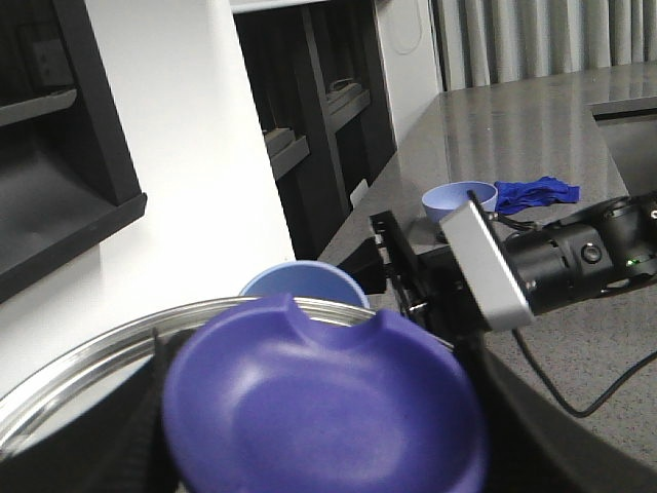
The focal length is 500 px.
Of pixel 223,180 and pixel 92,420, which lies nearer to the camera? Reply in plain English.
Out of pixel 223,180 and pixel 92,420, closest to the camera is pixel 92,420.
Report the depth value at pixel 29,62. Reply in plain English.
Pixel 29,62 sits 16.1 inches from the camera.
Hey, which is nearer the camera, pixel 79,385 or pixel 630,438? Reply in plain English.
Checking pixel 79,385 against pixel 630,438, the one with less depth is pixel 79,385.
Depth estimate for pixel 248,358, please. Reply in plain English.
The depth of pixel 248,358 is 3.7 inches.
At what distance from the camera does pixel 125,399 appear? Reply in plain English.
From the viewpoint of this photo, pixel 125,399 is 3.1 inches away.
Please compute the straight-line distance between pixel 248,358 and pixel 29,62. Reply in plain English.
In the real scene, pixel 248,358 and pixel 29,62 are separated by 16.5 inches, point to point.
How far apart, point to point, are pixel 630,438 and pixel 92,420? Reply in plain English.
Going straight from pixel 630,438 to pixel 92,420 covers 22.8 inches.
